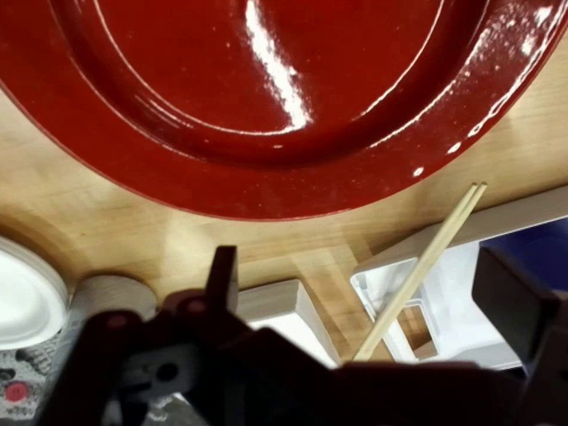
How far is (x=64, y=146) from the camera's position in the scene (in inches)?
8.66

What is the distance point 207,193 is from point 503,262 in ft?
0.53

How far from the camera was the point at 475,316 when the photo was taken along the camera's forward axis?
414mm

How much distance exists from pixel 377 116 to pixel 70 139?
0.529ft

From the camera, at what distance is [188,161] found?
9.47 inches

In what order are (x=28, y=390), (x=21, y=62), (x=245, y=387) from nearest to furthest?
1. (x=245, y=387)
2. (x=21, y=62)
3. (x=28, y=390)

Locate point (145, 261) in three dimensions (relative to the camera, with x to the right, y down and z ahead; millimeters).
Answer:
(-106, 38, 333)

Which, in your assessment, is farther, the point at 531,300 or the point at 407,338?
the point at 407,338

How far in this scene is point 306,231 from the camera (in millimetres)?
317

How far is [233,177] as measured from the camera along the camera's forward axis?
0.25 m

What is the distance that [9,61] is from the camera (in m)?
0.19

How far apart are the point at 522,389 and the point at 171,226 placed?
26.0cm

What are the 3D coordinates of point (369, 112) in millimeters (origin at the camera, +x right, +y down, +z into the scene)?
(47, -55, 238)

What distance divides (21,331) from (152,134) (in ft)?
0.79

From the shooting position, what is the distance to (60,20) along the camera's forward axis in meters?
0.19

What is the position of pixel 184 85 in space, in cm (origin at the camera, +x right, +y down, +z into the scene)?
(-5.1, -6.6, 22.4)

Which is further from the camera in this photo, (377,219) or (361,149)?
(377,219)

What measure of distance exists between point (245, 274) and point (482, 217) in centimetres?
18.2

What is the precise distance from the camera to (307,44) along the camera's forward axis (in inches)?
8.37

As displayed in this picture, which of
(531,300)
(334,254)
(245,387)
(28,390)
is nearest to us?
(245,387)

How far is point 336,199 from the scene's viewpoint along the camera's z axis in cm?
26.1

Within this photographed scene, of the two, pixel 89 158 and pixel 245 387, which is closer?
pixel 245 387

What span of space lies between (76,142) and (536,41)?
0.734 feet
